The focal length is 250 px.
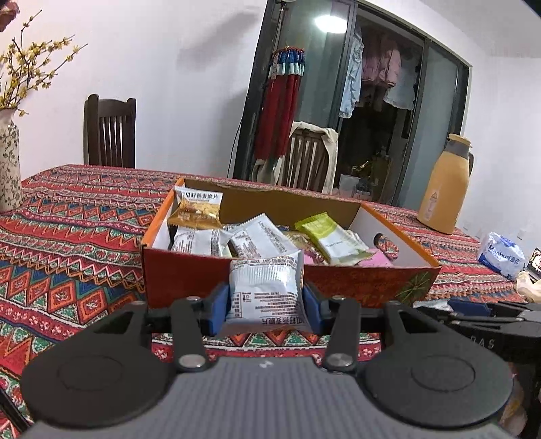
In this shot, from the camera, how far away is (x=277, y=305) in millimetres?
126

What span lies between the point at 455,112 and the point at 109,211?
3.14 m

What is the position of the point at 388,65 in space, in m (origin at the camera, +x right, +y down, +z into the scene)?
(1.370, -1.802, 2.189)

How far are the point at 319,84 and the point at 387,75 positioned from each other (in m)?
1.07

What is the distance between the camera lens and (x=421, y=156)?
221.9 centimetres

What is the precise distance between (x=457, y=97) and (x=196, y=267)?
315.5 cm

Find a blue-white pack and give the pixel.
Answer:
(502, 254)

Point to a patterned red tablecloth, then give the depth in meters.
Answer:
[67,236], 0.279 meters

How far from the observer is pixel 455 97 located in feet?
6.39

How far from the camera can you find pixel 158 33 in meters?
1.03

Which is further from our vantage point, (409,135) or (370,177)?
(370,177)

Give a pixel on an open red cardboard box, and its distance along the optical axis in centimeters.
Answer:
(189,280), 19.8 centimeters

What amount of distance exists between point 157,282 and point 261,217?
15.0 cm

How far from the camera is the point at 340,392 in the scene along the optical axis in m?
0.05

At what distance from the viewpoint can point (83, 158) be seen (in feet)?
2.33

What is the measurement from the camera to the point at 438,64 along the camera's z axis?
5.954 feet

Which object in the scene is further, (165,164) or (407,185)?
(407,185)

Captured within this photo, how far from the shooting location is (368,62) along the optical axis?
240.3cm

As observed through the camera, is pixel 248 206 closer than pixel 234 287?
No

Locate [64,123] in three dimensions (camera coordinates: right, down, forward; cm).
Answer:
(-64.1, -32.3, 55.8)
